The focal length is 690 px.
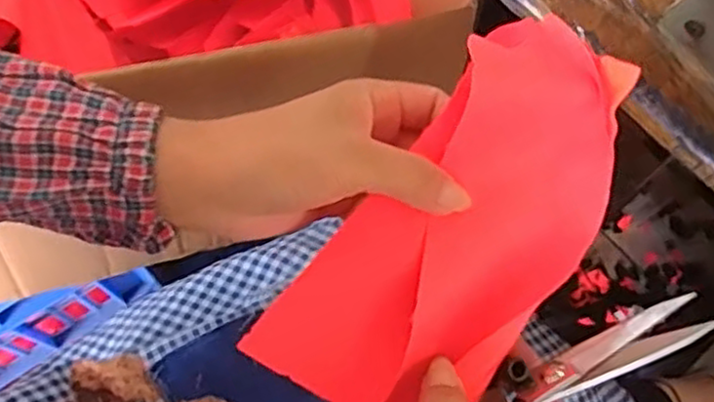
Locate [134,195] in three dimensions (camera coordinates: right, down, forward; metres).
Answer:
(-0.095, -0.002, 0.291)

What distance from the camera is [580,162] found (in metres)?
0.298

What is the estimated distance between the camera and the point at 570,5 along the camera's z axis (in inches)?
14.67

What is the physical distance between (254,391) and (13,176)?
215 millimetres

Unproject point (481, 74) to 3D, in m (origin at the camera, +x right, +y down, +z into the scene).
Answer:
(0.052, -0.053, 0.289)

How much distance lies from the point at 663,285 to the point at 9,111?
104.6cm

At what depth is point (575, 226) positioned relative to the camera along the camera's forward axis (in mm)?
303

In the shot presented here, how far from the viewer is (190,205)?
29.6cm

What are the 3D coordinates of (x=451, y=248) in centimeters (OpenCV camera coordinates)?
(4.3, 2.2, 31.7)

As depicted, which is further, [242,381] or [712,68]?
[242,381]

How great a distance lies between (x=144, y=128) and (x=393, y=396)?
6.66 inches

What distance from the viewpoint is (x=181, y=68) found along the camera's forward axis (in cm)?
41.2

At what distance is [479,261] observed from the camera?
1.037ft

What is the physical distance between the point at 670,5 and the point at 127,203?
300mm

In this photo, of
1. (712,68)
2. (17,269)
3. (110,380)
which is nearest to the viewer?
(712,68)

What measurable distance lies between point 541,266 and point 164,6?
36.8 centimetres

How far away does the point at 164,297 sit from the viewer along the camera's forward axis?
48.1 centimetres

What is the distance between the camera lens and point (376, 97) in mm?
316

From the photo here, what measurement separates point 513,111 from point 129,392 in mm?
292

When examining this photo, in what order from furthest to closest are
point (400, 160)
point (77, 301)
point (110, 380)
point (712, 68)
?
point (77, 301) > point (110, 380) > point (712, 68) > point (400, 160)

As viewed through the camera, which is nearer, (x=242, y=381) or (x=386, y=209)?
(x=386, y=209)

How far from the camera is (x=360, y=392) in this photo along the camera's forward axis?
0.329 meters

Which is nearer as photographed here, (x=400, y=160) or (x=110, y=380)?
(x=400, y=160)
